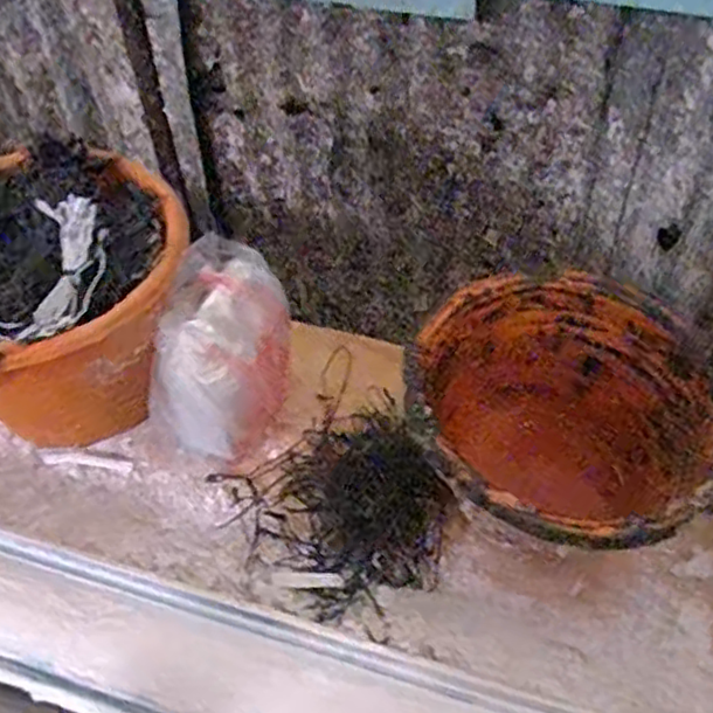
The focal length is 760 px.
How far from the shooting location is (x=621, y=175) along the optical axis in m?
1.135

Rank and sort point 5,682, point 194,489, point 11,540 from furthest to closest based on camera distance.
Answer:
1. point 194,489
2. point 11,540
3. point 5,682

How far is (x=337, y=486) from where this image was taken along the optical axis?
0.721 meters

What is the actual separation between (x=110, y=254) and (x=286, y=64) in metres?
0.615

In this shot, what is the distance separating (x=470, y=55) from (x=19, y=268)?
671mm

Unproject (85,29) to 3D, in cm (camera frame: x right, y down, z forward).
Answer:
(-44.8, -54.1, 126.1)

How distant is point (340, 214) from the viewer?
1.353 metres

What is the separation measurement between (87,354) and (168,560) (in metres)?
0.196

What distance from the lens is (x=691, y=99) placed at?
3.385 feet

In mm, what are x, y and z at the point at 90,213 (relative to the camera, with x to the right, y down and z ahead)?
(-245, -132, 701)

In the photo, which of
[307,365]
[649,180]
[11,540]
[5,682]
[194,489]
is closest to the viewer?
[5,682]

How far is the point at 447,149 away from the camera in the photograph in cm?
118.9

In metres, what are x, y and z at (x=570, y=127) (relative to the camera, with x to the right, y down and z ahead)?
(0.307, -0.328, 1.091)

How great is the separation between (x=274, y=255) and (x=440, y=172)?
1.241 feet

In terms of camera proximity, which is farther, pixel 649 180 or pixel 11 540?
pixel 649 180

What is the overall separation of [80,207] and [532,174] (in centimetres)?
70.8

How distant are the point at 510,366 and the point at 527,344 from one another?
0.026m

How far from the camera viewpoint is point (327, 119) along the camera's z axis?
1219 millimetres

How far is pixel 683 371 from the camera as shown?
669 millimetres

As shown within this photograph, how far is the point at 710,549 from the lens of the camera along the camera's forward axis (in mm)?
695

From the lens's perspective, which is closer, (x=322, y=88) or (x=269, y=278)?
(x=269, y=278)

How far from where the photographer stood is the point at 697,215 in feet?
3.759
